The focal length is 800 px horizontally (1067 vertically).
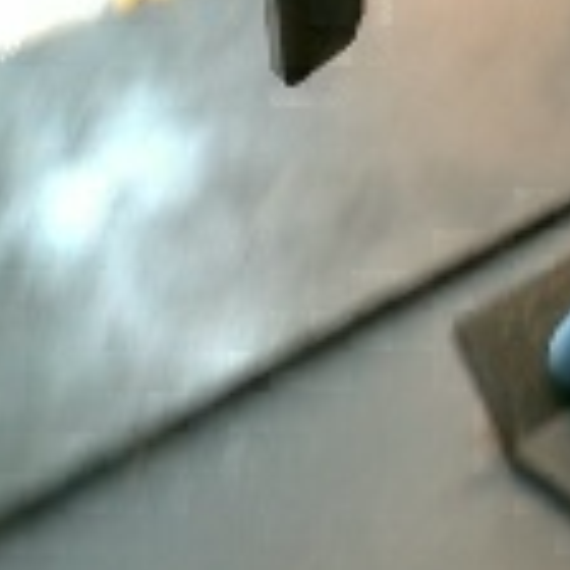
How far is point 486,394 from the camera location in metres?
0.269

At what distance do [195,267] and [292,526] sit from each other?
5.86 inches

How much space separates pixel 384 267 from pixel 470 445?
0.135 metres

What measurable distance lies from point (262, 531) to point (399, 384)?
3.47 inches

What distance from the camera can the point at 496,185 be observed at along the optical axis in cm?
43.7

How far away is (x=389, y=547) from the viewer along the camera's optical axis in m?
0.258

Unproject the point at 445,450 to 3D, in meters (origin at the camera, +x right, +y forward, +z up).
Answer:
(0.060, 0.292, -0.046)

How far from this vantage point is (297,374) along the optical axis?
0.395 meters

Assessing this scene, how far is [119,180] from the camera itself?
432mm

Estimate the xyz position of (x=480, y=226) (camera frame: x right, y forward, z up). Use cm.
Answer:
(10.6, 42.6, 2.4)

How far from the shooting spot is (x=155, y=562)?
30.3 centimetres

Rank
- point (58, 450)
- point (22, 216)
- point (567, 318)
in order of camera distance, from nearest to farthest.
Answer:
point (567, 318) < point (58, 450) < point (22, 216)

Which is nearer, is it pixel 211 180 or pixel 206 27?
pixel 211 180

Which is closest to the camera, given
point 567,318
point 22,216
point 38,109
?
point 567,318

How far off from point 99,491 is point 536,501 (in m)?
0.202

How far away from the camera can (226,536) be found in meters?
0.299

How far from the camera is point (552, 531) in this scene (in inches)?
9.18

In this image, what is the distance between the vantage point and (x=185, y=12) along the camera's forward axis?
0.482m

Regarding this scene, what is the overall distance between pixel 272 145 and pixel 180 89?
5.7 centimetres

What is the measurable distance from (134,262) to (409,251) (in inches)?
5.44

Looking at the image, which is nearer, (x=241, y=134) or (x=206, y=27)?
(x=241, y=134)

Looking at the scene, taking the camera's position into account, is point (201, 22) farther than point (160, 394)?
Yes

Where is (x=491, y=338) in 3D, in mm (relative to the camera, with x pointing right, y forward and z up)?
(73, 276, -14)
